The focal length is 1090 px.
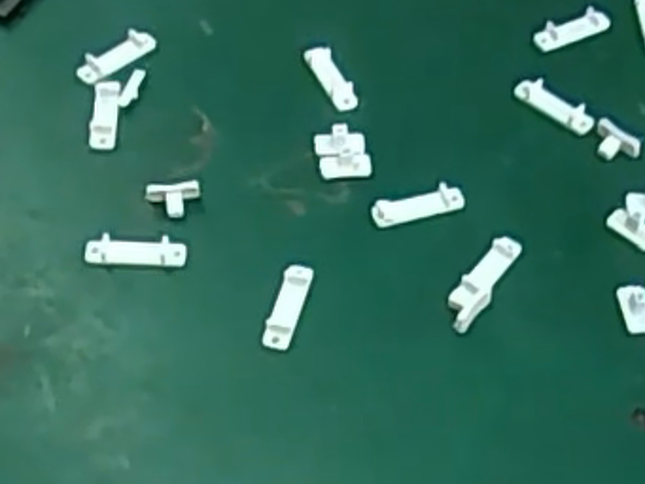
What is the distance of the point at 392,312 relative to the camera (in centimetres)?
40.5

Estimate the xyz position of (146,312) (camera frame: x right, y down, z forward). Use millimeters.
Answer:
(-65, 27, 409)

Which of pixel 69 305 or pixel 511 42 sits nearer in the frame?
pixel 69 305

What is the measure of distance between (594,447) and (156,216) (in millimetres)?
188

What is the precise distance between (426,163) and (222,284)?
0.101 metres

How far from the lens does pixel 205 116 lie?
470mm

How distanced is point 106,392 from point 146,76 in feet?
0.514

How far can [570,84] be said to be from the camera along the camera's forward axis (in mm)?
486

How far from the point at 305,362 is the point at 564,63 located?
199mm

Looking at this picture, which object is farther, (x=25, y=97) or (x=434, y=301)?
(x=25, y=97)

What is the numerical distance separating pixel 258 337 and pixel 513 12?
0.213 metres

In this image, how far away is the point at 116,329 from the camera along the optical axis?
404 millimetres

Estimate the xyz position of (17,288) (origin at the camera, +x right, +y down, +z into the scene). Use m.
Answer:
(-0.112, 0.018, 0.413)

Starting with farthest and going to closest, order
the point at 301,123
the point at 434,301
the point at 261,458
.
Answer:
the point at 301,123 > the point at 434,301 > the point at 261,458

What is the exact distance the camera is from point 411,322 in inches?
15.82

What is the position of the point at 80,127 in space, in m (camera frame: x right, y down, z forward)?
(-0.099, -0.046, 0.465)

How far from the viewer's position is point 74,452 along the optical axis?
1.208ft

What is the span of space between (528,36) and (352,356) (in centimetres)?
19.3

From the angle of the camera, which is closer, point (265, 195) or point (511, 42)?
point (265, 195)

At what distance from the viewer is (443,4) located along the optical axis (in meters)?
0.523

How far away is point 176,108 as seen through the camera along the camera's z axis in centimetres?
47.4

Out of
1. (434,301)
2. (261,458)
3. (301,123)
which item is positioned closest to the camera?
(261,458)

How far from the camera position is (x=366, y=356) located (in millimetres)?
396
